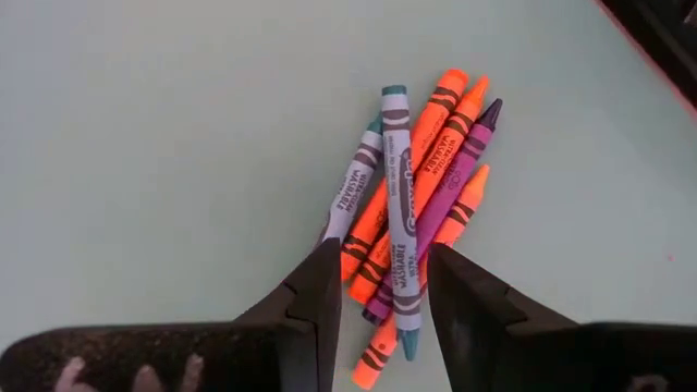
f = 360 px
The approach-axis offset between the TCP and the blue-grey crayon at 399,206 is 0.5 inches.
